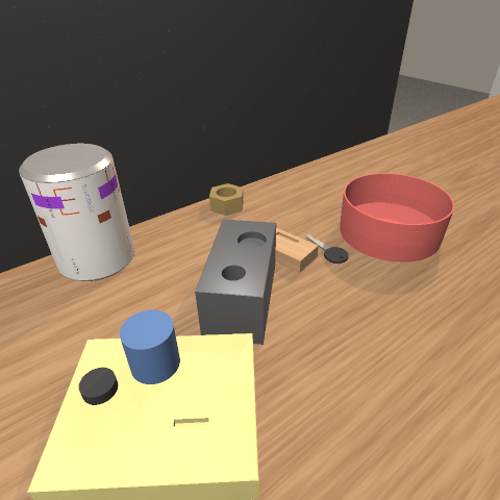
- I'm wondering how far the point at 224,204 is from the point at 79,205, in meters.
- 0.173 m
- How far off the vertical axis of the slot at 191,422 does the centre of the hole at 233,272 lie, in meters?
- 0.107 m
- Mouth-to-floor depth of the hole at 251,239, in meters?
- 0.006 m
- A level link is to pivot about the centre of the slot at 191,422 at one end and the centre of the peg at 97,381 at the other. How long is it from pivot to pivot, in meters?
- 0.065 m
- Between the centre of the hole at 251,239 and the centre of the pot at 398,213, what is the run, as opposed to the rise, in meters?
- 0.175 m
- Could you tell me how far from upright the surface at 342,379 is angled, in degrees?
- 90 deg
